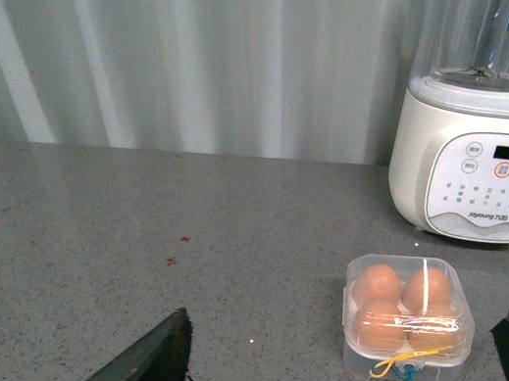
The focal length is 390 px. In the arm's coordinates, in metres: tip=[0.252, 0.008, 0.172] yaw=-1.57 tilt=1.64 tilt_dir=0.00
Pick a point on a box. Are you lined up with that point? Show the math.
Box: pixel (407, 318)
Going straight down, the gripper lands: below the picture
Offset right in the picture ≈ 0.069 m
Offset up in the picture ≈ 0.152 m
Picture right, in the arm's axes = (cos(yaw), sin(yaw)) = (cos(-1.57), sin(-1.57)) = (0.001, -1.000)
Picture up, in the arm's axes = (-sin(yaw), cos(yaw)) = (1.000, 0.001)
Move = offset right × picture right + offset up × picture up = 0.069 × (0.001, -1.000) + 0.152 × (1.000, 0.001) = (0.152, -0.069) m
Target = tip + move = (0.252, 0.008) + (0.152, -0.069) = (0.404, -0.061) m
Length of the move = √(0.152² + (-0.069)²) = 0.167 m
Lined up (within 0.02 m)? 0.167 ≥ 0.02, so no
